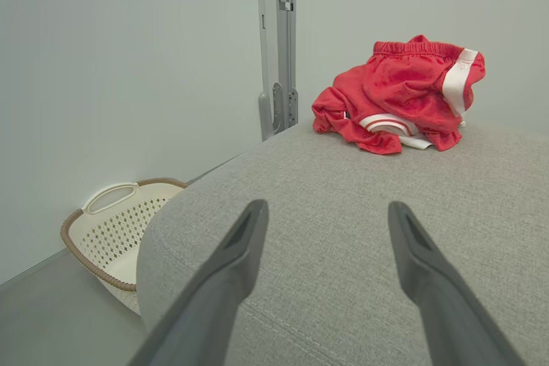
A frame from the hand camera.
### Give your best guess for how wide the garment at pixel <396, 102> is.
18.2 centimeters.

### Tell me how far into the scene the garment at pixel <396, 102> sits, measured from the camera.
35.8 centimeters.

